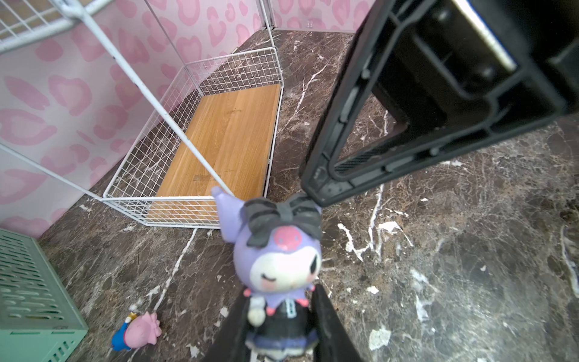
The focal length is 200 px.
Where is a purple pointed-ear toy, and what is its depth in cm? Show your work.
Pixel: (274, 233)
Endpoints: (238, 275), (321, 256)
Apparent span = sqrt((321 - 238)^2 + (275 - 256)^2) = 85 px
Real span ≈ 3.2 cm
Depth = focal length * real span / apparent span = 200 * 3.2 / 85 = 7.5 cm
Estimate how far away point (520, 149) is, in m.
0.253
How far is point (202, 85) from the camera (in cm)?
53.0
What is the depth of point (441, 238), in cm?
22.4
